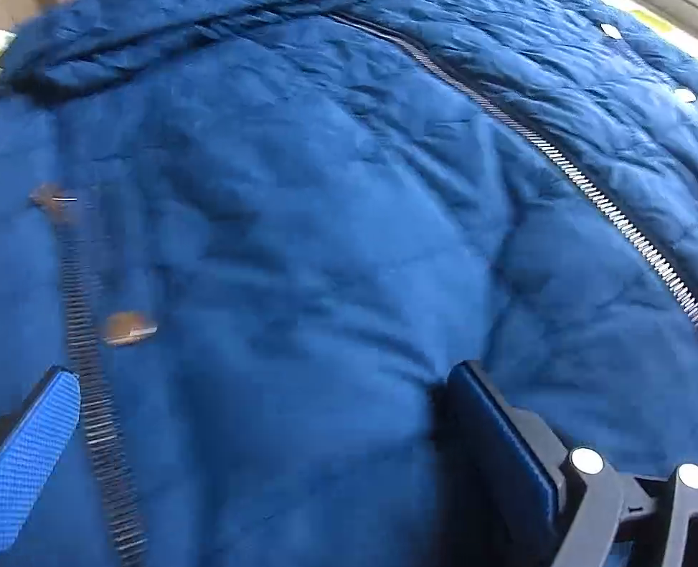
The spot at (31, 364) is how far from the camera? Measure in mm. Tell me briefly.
118 millimetres or so.
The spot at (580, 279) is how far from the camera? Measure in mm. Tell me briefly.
139 millimetres or so.
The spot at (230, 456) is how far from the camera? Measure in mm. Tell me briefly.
105 millimetres or so.
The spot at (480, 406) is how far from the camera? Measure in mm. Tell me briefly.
98 millimetres or so.
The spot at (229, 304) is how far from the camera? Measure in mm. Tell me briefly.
132 millimetres or so.
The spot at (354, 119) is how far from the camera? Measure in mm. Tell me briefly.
188 millimetres or so.
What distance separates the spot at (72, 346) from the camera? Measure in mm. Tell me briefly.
Roughly 124 millimetres from the viewpoint.
